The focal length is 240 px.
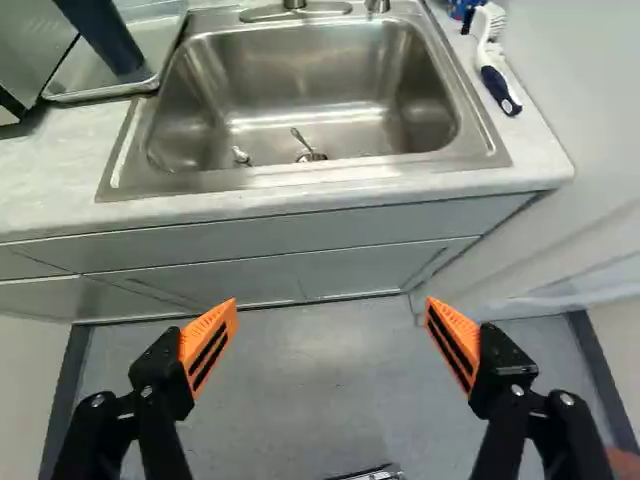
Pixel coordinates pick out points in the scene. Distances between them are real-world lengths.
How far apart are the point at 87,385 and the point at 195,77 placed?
50.79 inches

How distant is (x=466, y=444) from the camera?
0.926 m

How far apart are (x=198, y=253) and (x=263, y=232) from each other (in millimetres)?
156

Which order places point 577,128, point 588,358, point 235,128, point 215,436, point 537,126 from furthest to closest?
point 588,358 > point 215,436 > point 235,128 > point 537,126 > point 577,128

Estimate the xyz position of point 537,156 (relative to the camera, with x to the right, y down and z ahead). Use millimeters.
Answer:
(317, -142, 359)

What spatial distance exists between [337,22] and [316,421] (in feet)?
4.175

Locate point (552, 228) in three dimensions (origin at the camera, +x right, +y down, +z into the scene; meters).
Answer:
(0.372, -0.035, 0.393)

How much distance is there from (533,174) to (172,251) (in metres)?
0.618

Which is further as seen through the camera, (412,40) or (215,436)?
(215,436)

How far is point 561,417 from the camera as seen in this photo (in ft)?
0.301

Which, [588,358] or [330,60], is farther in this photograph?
[588,358]

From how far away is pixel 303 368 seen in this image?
40.49 inches

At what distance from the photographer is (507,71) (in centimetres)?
43.7

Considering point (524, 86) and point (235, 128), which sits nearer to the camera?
point (524, 86)

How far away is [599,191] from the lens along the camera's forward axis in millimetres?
318

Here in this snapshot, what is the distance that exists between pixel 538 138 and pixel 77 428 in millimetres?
570

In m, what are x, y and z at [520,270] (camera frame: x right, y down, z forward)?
(0.380, 0.042, 0.473)

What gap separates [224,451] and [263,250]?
0.926 m

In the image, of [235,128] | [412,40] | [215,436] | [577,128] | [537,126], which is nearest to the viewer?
[577,128]

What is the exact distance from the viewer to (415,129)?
542 mm

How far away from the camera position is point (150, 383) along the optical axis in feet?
0.338

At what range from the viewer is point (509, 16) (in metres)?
0.435

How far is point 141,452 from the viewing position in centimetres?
8.3
